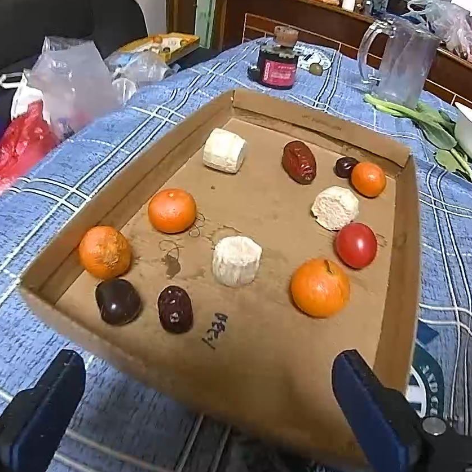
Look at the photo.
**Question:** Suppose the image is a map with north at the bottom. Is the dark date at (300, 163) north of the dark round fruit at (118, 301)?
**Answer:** No.

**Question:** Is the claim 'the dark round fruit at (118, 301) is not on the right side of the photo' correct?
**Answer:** Yes.

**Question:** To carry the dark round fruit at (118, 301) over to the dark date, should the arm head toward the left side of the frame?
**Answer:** No.

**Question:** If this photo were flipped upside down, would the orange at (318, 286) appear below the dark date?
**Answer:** No.

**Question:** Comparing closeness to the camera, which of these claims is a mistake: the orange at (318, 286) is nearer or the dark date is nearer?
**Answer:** The dark date is nearer.

